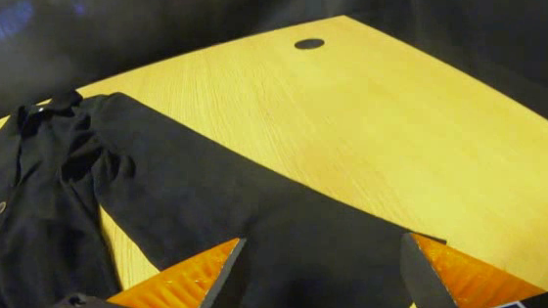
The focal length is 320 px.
the point at (505, 152) range from camera: 22.1cm
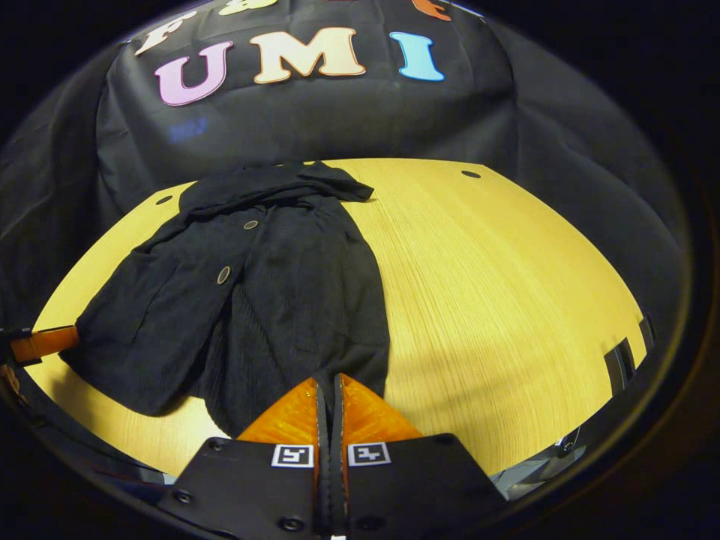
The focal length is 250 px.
the garment at pixel (267, 300) range from camera: 21.1cm
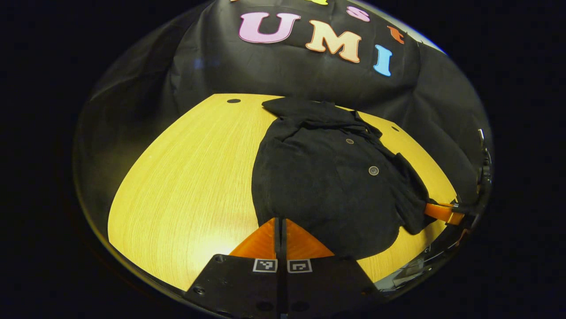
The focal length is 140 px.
the point at (178, 163) range from camera: 19.9cm
